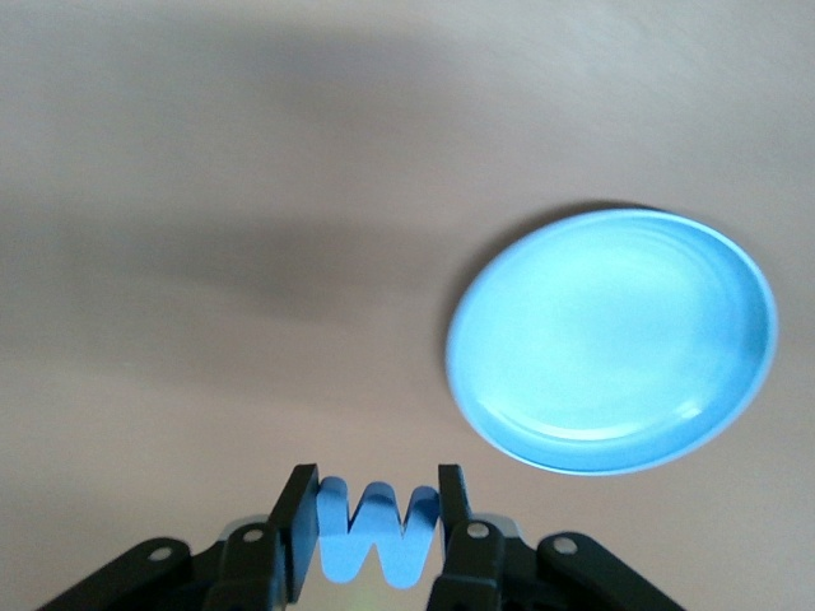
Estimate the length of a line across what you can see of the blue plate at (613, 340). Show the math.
Actual span ≈ 19.7 cm
Edges: (447, 341), (776, 341)
Span in pixels = 776 - 447 = 329 px
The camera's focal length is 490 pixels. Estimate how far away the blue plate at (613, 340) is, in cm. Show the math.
Depth = focal length × actual span / span in pixels = 490 × 19.7 / 329 = 29.3 cm
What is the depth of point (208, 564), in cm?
11.2
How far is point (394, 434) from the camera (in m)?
0.383
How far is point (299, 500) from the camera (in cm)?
13.5
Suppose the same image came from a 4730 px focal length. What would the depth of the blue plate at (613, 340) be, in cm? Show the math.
Depth = focal length × actual span / span in pixels = 4730 × 19.7 / 329 = 283.2 cm
